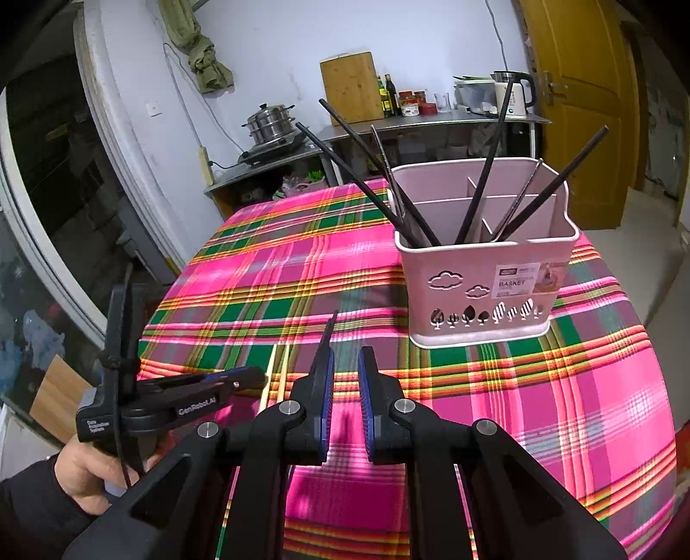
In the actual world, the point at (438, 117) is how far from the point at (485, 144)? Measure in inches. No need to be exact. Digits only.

16

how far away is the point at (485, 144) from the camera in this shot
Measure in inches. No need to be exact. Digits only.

47

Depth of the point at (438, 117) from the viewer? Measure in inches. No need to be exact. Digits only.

41

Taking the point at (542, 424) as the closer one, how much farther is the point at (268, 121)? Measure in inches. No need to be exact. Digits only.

40

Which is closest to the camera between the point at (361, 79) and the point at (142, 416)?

point at (142, 416)

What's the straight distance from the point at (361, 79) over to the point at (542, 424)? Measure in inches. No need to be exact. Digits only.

64

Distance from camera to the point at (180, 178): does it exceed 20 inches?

Yes.

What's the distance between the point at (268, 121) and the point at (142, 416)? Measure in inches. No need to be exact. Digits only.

57

